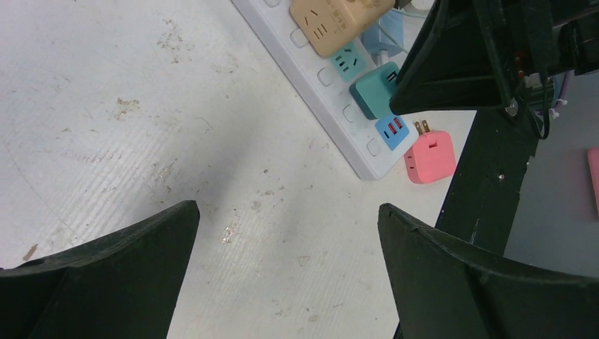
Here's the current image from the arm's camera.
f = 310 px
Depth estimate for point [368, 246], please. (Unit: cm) Close to 33.4 centimeters.
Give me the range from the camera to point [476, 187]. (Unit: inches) Somewhere near 16.0 inches.
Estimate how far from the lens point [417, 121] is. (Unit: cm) Depth: 36.4 centimeters.
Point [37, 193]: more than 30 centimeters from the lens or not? No.
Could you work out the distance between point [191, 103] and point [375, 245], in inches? Best guess: 9.4 inches.
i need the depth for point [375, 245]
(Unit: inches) It's 13.3 inches away.
